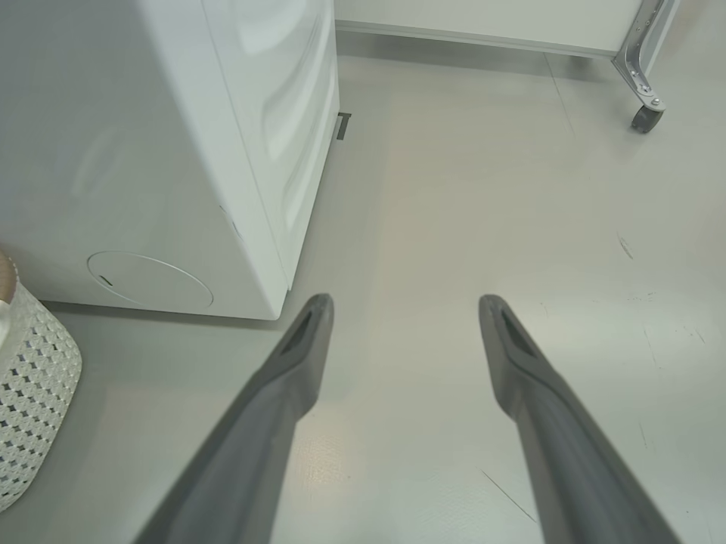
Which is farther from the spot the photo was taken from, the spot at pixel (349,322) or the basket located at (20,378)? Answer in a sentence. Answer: It's the spot at pixel (349,322).
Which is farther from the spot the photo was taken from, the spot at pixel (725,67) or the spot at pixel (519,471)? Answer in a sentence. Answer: It's the spot at pixel (725,67).
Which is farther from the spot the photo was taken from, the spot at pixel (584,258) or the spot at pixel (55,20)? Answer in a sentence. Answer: It's the spot at pixel (584,258).
